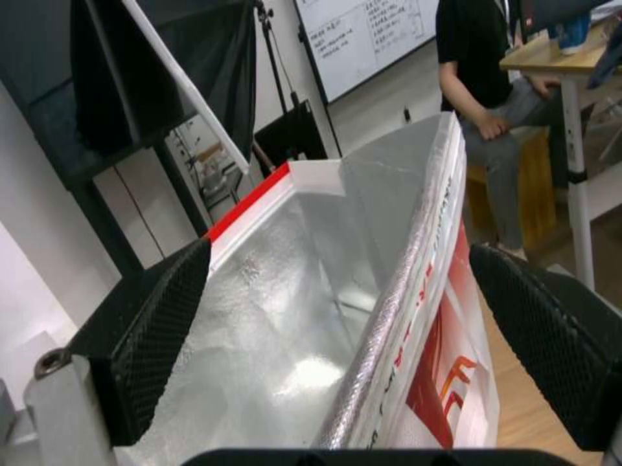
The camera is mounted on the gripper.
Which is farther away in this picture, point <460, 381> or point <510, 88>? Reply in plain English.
Point <510, 88> sits farther back.
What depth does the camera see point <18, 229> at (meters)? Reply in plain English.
Its depth is about 0.67 m.
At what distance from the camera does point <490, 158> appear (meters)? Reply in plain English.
Somewhere near 1.34 m.
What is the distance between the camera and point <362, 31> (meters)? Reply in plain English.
Approximately 2.17 m.
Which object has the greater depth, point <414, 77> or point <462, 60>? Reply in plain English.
The more distant is point <414, 77>.
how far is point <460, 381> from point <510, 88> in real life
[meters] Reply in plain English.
My estimate is 1.57 m.
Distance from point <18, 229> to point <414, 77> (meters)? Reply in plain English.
About 2.56 m.
